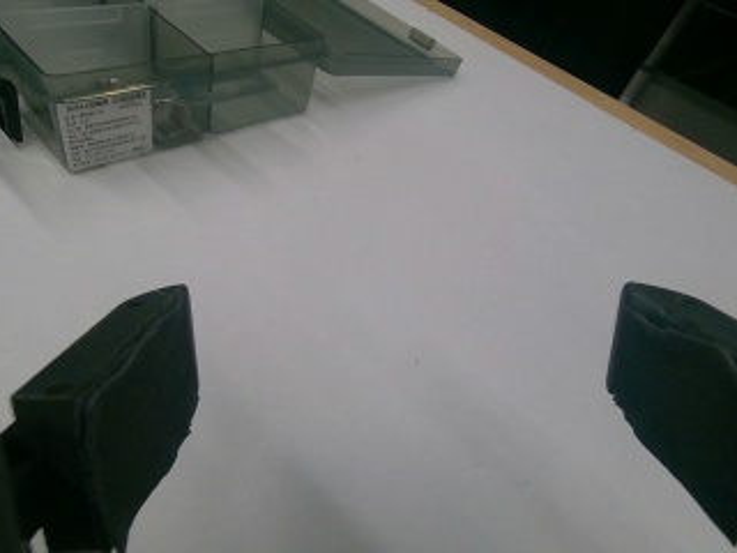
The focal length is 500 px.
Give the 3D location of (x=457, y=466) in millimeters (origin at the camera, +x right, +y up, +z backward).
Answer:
(28, -59, -157)

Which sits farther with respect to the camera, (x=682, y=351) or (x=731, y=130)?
(x=731, y=130)

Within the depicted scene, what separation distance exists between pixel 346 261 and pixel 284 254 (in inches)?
1.00

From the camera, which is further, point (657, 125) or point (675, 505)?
point (657, 125)

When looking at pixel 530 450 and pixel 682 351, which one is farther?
pixel 530 450

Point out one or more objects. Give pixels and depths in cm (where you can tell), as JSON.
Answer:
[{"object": "white label", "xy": [104, 127], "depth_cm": 18.9}, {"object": "box", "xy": [148, 61]}]

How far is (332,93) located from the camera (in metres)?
0.30

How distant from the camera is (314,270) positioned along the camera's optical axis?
19.6 centimetres

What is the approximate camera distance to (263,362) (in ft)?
0.53

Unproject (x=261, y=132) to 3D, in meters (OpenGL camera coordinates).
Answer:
(-0.054, 0.072, -0.249)

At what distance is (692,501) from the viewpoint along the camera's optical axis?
0.17m

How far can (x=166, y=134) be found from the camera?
214 millimetres

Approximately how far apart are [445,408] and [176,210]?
5.03 inches

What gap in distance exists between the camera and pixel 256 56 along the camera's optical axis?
0.712 feet

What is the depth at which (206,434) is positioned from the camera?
0.14 m

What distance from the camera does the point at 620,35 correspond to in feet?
4.62

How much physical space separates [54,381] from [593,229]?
0.26 meters

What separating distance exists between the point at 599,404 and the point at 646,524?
0.04 m
